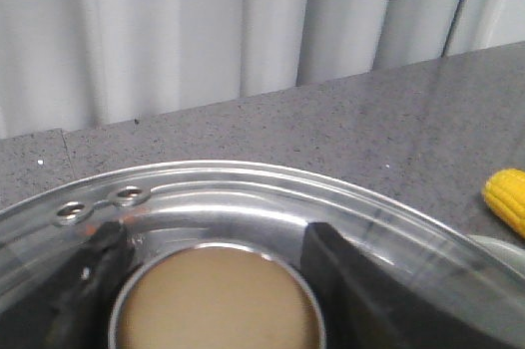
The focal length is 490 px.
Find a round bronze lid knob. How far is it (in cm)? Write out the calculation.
Location: (218, 325)
Edges: (109, 321), (323, 321)
Size in pixels = 323 - 109 = 214 px
Real size ~ 3.7 cm
Depth = focal length * real size / size in pixels = 490 * 3.7 / 214 = 8.5 cm
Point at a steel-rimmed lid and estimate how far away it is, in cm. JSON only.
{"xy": [224, 196], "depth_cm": 21.8}
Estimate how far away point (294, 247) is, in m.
0.202
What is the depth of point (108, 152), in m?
0.468
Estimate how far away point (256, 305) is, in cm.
8.8
